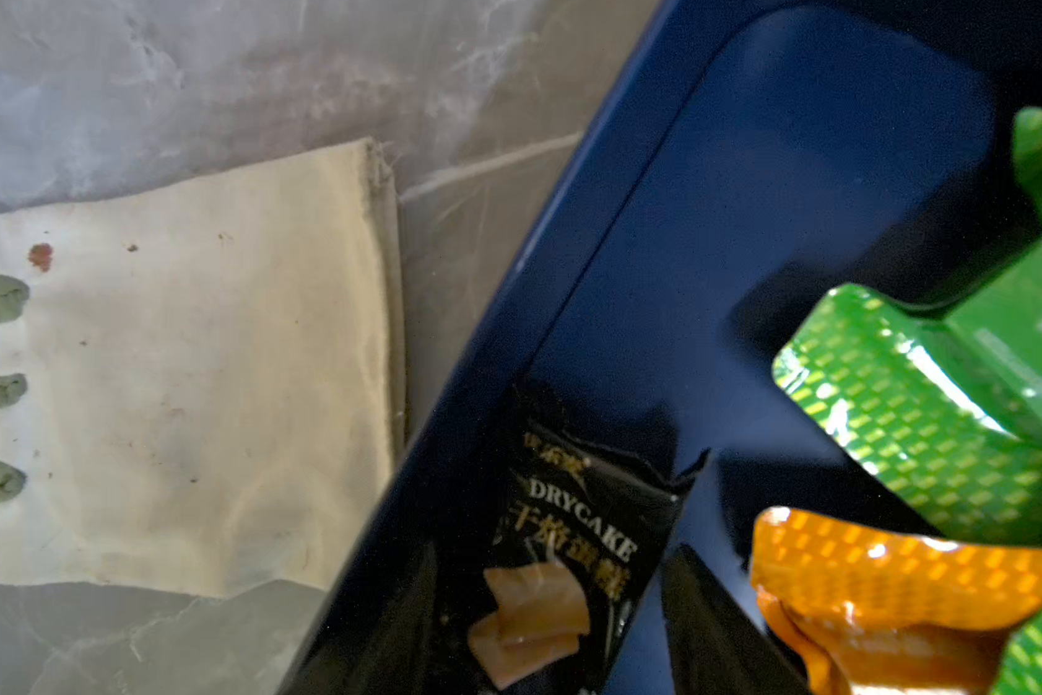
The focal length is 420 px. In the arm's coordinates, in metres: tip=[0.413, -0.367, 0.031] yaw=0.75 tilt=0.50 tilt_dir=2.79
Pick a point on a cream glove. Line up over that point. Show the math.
Cream glove: at (166, 357)
Where the gripper would land: (540, 565)
Offset right in the image ≈ -0.137 m
Offset up in the image ≈ 0.043 m
Image right, in the arm's axes = (cos(yaw), sin(yaw)) = (cos(0.75), sin(0.75)) = (0.732, 0.682)
Image up, in the arm's axes = (-sin(yaw), cos(yaw)) = (-0.682, 0.732)
Move = offset right * image right + offset up * image up = -0.137 * (0.732, 0.682) + 0.043 * (-0.682, 0.732) = (-0.130, -0.062) m
New position = tip + move = (0.413, -0.367) + (-0.130, -0.062) = (0.283, -0.429) m
Distance to move = sqrt((-0.130)^2 + (-0.062)^2) = 0.144 m
Already lined up (within 0.02 m)? 0.144 >= 0.02, so no
